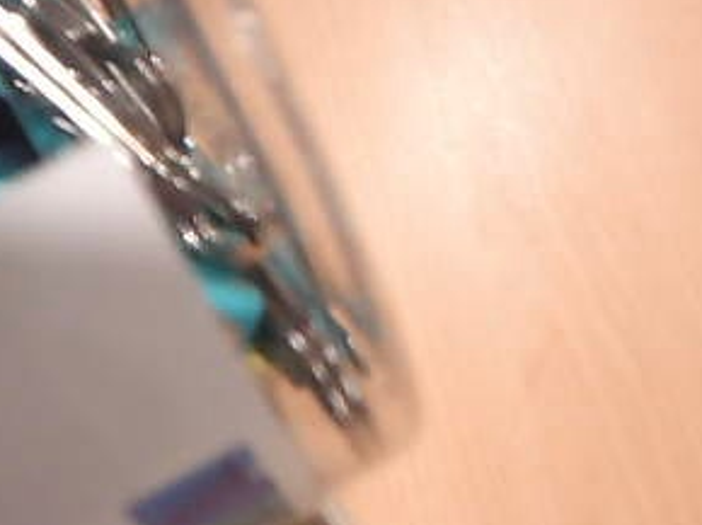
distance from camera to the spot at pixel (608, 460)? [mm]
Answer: 248 millimetres
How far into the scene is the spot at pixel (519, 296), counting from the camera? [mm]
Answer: 266 millimetres
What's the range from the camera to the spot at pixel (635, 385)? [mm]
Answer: 257 millimetres
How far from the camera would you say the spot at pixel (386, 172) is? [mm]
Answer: 281 millimetres
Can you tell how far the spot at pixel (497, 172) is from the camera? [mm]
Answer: 282 millimetres
